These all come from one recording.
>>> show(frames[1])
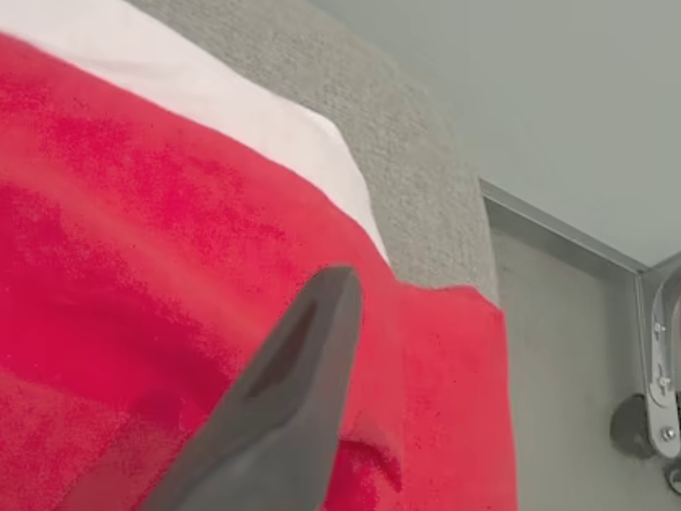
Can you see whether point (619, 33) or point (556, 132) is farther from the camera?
Point (556, 132)

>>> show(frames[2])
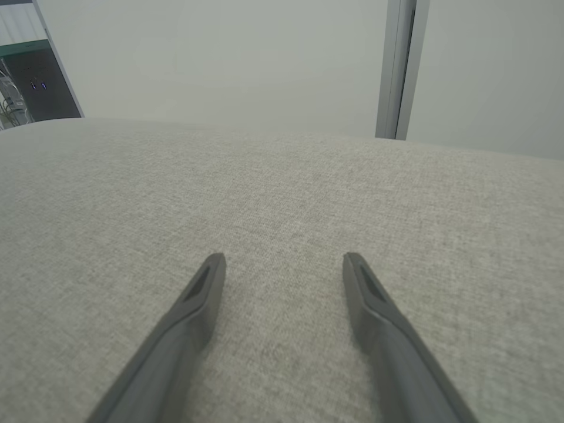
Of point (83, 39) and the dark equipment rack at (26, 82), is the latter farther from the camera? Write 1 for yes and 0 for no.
1

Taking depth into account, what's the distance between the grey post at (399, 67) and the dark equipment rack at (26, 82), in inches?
81.4 inches

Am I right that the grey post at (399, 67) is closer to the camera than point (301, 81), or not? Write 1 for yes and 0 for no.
1

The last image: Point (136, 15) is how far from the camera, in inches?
26.9 inches

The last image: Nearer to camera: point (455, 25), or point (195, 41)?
Point (455, 25)

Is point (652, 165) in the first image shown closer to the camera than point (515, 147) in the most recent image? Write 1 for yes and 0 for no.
0

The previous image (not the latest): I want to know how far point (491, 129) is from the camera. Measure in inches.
28.8 inches

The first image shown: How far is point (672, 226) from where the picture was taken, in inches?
32.3 inches

